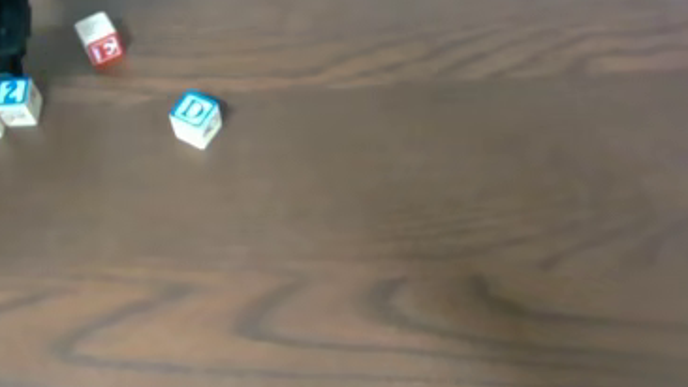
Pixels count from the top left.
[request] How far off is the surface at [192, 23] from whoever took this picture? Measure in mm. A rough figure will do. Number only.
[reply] 573
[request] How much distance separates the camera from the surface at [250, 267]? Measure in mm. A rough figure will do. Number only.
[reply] 456
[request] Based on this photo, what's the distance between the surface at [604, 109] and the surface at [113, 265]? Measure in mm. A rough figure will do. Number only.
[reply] 417
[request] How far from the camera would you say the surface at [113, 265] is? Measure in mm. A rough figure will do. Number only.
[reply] 449
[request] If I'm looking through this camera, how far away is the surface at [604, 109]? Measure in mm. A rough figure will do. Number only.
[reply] 542
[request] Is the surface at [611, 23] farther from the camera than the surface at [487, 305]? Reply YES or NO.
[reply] YES
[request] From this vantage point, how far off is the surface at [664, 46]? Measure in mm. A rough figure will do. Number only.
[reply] 579
